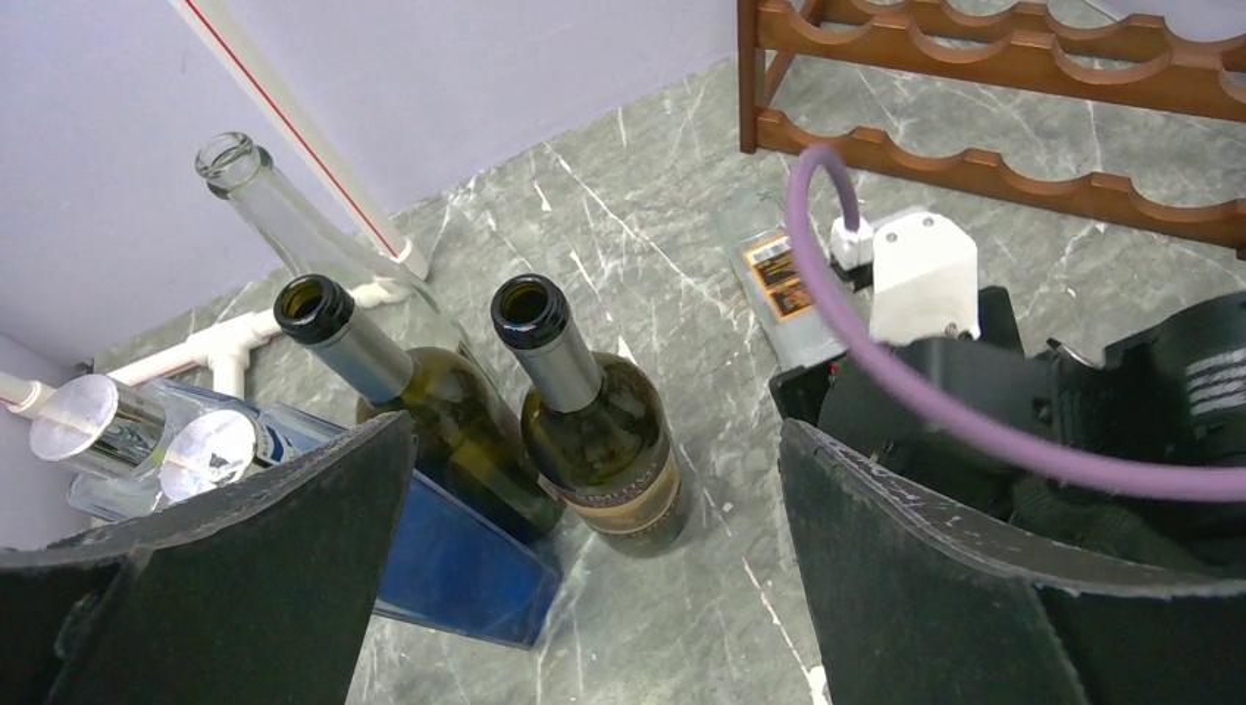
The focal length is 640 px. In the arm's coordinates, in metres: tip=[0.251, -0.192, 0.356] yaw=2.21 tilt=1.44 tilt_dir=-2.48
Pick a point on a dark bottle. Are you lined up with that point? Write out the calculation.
Dark bottle: pixel (426, 382)
Going straight down, the gripper lands at: (686, 636)
Error right in the picture ≈ -0.113 m
Error up in the picture ≈ 0.091 m
Picture right, in the arm's axes = (cos(yaw), sin(yaw)) = (cos(2.21), sin(2.21)) = (-0.597, 0.803)
Picture up, in the arm's axes = (-sin(yaw), cos(yaw)) = (-0.803, -0.597)
Move = error right · picture right + error up · picture up = -0.113 · (-0.597, 0.803) + 0.091 · (-0.803, -0.597) = (-0.006, -0.145) m
Target = tip + move = (0.251, -0.192) + (-0.006, -0.145) = (0.245, -0.337) m
Length of the move = √((-0.006)² + (-0.145)²) = 0.145 m
Lined up (within 0.02 m)? 0.145 ≥ 0.02, so no
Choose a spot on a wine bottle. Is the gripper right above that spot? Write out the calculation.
Wine bottle: pixel (589, 417)
Going straight down, the gripper lands at: (686, 636)
Error right in the picture ≈ -0.029 m
Error up in the picture ≈ 0.068 m
Picture right, in the arm's axes = (cos(yaw), sin(yaw)) = (cos(2.21), sin(2.21)) = (-0.597, 0.803)
Picture up, in the arm's axes = (-sin(yaw), cos(yaw)) = (-0.803, -0.597)
Move = error right · picture right + error up · picture up = -0.029 · (-0.597, 0.803) + 0.068 · (-0.803, -0.597) = (-0.037, -0.064) m
Target = tip + move = (0.251, -0.192) + (-0.037, -0.064) = (0.214, -0.256) m
Length of the move = √((-0.037)² + (-0.064)²) = 0.074 m
Lined up (within 0.02 m)? 0.074 ≥ 0.02, so no
